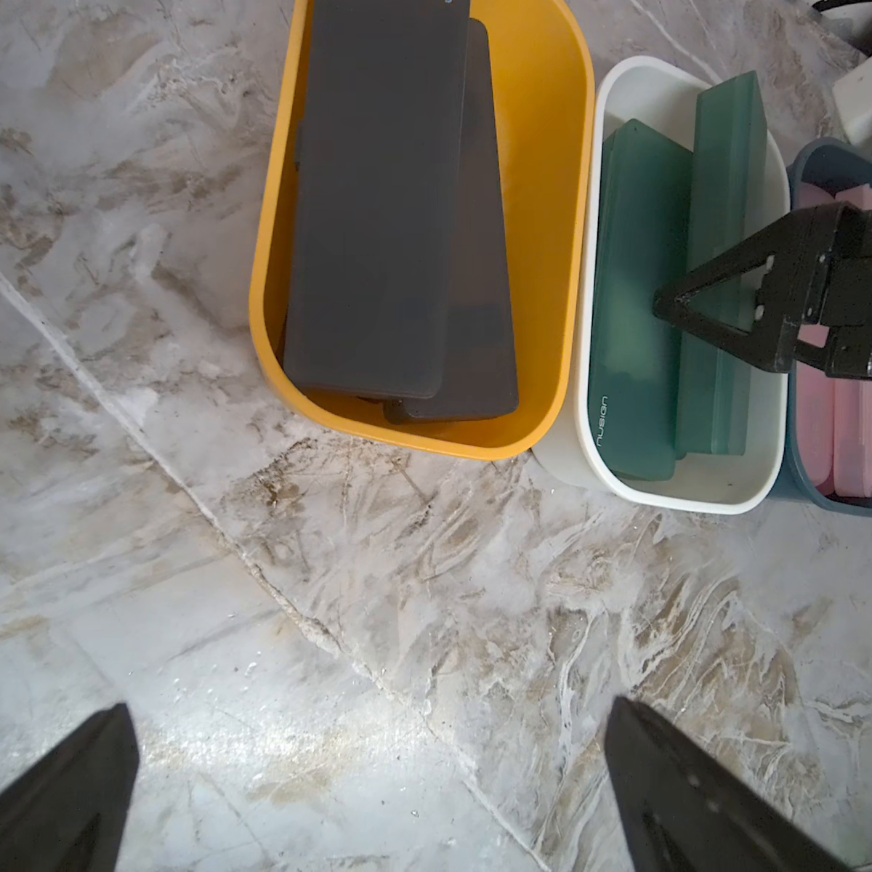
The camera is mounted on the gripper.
The arm's lateral step to align the jaws with the yellow bin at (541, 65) is ten centimetres to the right.
For the fingertips to be even with the yellow bin, the arm must advance twenty-nine centimetres.
Measured in the wrist cam image, the yellow bin's vertical distance from the end effector's aim line is fifteen centimetres up.
